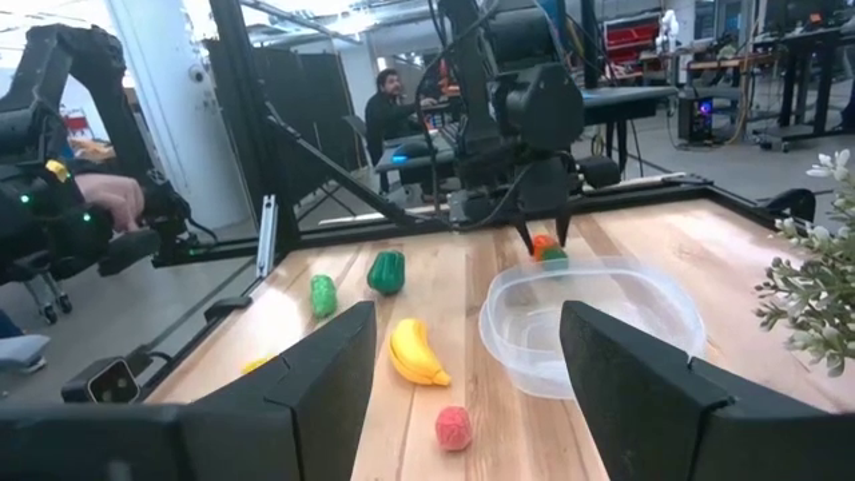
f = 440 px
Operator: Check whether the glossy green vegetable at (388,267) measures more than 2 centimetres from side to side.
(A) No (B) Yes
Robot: B
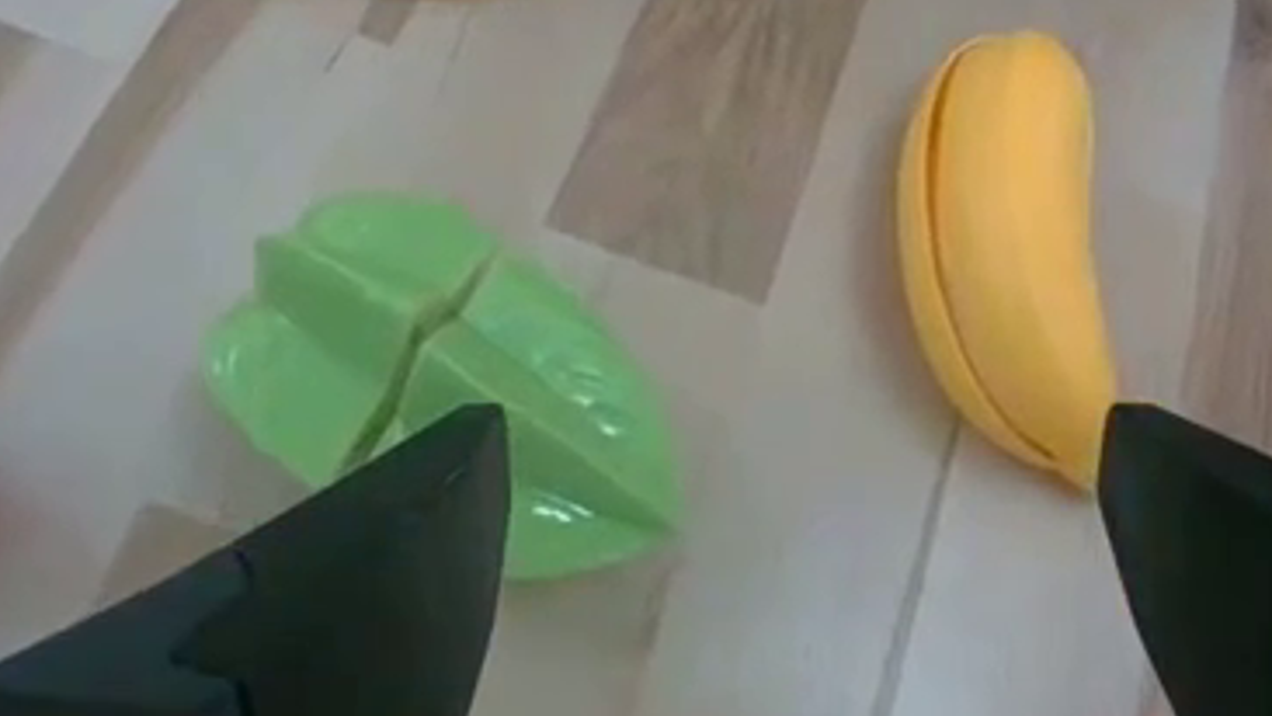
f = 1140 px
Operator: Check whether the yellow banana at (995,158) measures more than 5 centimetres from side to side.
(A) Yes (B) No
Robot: B
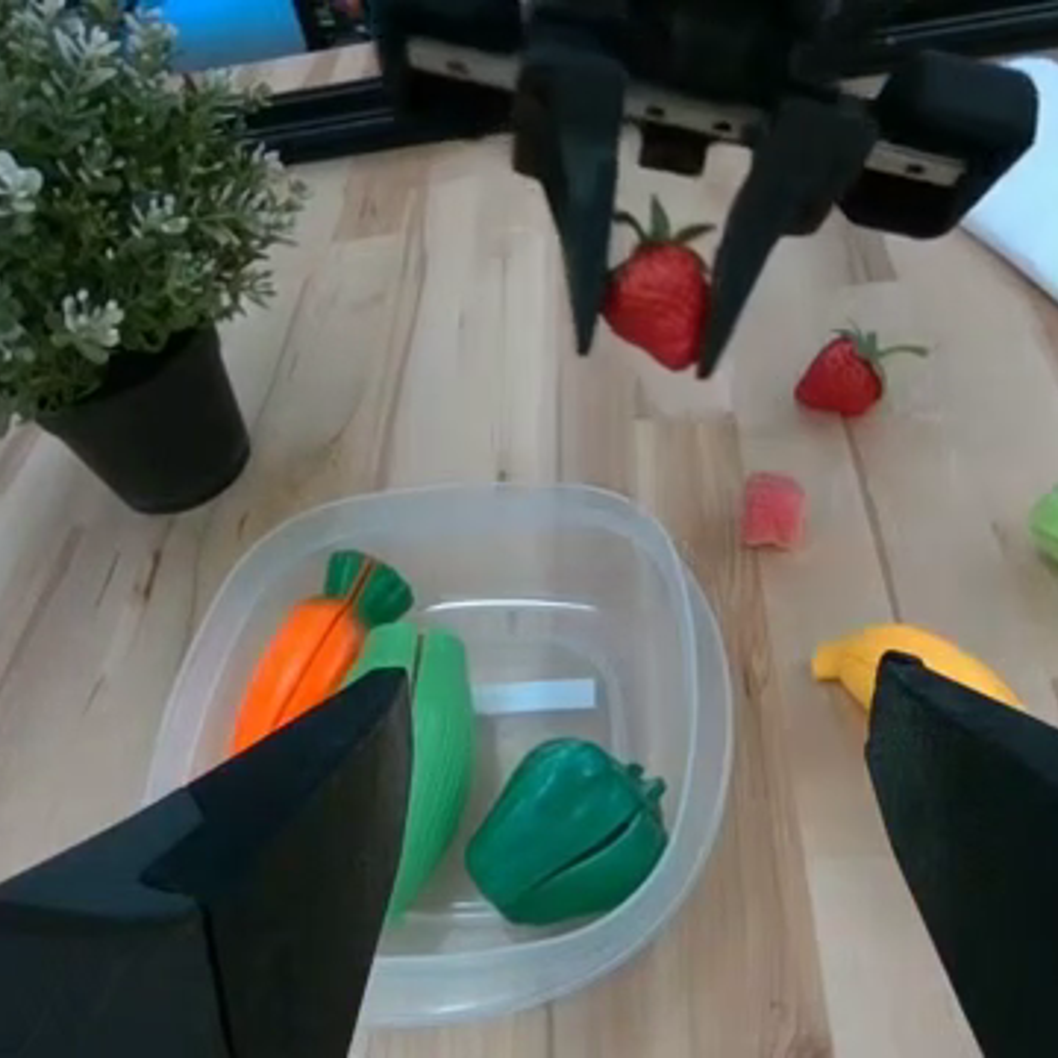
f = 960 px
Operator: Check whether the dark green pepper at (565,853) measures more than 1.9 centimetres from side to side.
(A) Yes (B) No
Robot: A
